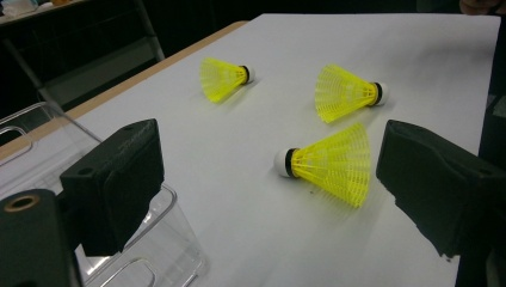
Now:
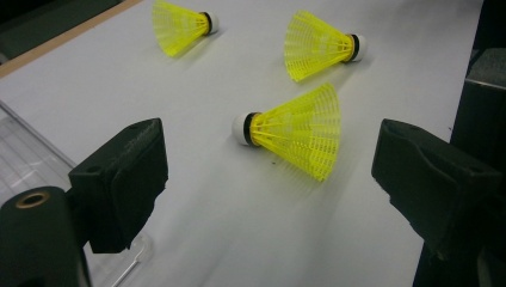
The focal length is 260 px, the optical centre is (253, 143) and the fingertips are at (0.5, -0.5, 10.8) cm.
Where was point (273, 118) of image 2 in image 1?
[311, 152]
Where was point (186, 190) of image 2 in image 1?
[235, 215]
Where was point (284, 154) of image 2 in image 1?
[322, 183]
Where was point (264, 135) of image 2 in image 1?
[303, 167]
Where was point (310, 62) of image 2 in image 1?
[339, 106]
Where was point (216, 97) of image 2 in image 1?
[256, 136]
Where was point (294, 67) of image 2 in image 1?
[324, 110]
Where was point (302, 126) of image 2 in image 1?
[338, 158]
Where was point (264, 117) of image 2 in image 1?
[303, 152]
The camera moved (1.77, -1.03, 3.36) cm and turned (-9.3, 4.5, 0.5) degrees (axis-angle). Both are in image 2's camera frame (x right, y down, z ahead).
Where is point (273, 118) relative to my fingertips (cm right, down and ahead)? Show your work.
In image 1: (311, 152)
Lens distortion: small
Corrected for the turn = (311, 152) rotated by (9.3, -4.5, -0.5) degrees = (290, 109)
Parallax in x = 290 - 273 = 17 px
Pixels from centre = 290 - 253 = 37 px
Depth = (focal length * move right - pixels from centre * move ahead) / parallax = (260 * 1.77 - 37 * 3.36) / 17 = (460.2 - 124.32) / 17 = 335.88 / 17 = 19.8 cm
Right of the camera = (x - centre x) * depth / focal length = (273 - 253) * 19.8 / 260 = 1.5 cm
Down from the camera = (y - centre y) * depth / focal length = (118 - 143) * 19.8 / 260 = -1.9 cm
From the fingertips = (right, down, depth) - fingertips = (1.5, -1.9, 19.8) - (0.5, -0.5, 10.8) = (1.0, -1.4, 9.0) cm
Is that point where the fingertips would close? no
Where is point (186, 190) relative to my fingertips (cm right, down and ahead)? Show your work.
In image 1: (235, 215)
Lens distortion: small
Corrected for the turn = (235, 215) rotated by (9.3, -4.5, -0.5) degrees = (216, 172)
Parallax in x = 216 - 186 = 30 px
Pixels from centre = 216 - 253 = -37 px
Depth = (focal length * move right - pixels from centre * move ahead) / parallax = (260 * 1.77 - (-37) * 3.36) / 30 = (460.2 - (-124.32)) / 30 = 584.52 / 30 = 19.5 cm
Right of the camera = (x - centre x) * depth / focal length = (186 - 253) * 19.5 / 260 = -5.0 cm
Down from the camera = (y - centre y) * depth / focal length = (190 - 143) * 19.5 / 260 = 3.5 cm
From the fingertips = (right, down, depth) - fingertips = (-5.0, 3.5, 19.5) - (0.5, -0.5, 10.8) = (-5.5, 4.0, 8.7) cm
Is that point where the fingertips would close? no
